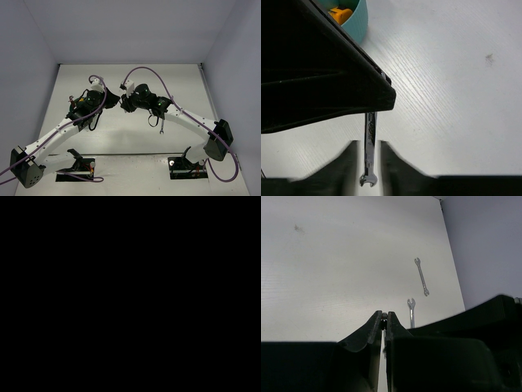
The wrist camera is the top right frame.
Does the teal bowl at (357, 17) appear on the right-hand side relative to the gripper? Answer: Nope
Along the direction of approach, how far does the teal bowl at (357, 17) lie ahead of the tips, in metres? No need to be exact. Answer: About 0.23 metres along the axis.
